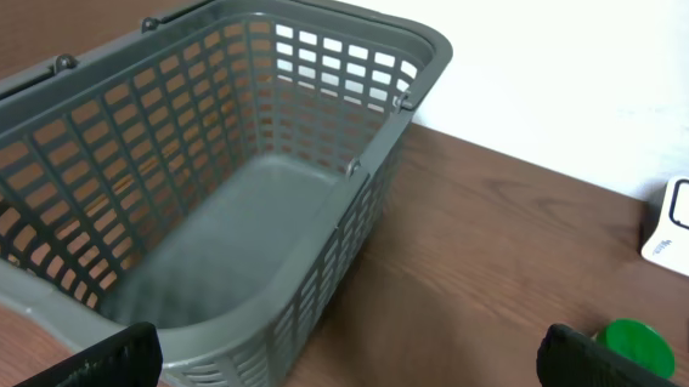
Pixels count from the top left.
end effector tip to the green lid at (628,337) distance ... 0.437 metres.
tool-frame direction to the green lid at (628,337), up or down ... Down.
